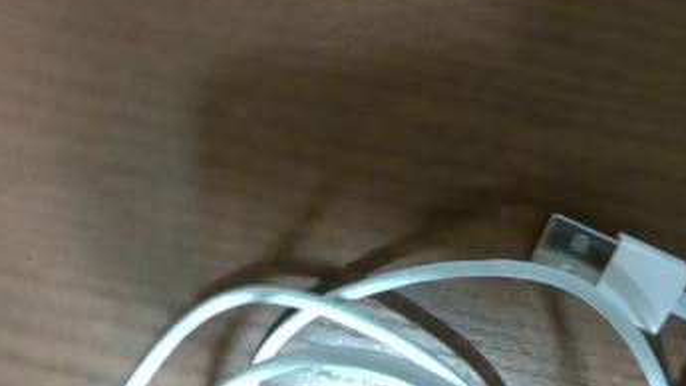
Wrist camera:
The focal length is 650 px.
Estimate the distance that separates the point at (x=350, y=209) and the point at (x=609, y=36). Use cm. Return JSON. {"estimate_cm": 5.4}
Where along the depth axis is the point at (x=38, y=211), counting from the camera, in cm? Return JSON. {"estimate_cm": 12.6}
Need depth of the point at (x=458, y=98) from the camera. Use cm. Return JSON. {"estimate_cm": 11.3}
